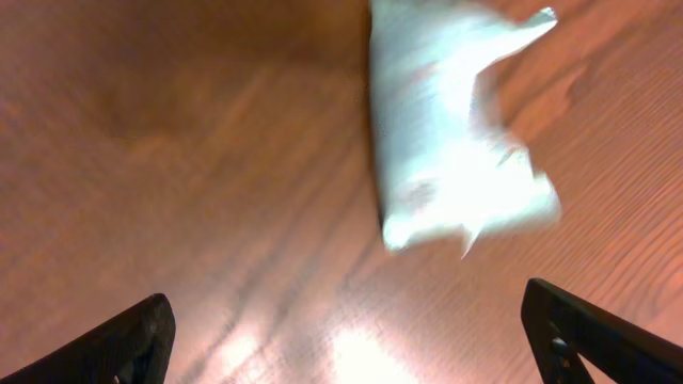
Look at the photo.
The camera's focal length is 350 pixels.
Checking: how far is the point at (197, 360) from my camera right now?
0.178 meters
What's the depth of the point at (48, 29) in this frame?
0.143 meters
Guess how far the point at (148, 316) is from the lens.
0.083 meters
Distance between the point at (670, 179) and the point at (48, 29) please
0.380 meters
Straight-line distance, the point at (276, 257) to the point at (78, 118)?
0.110 meters
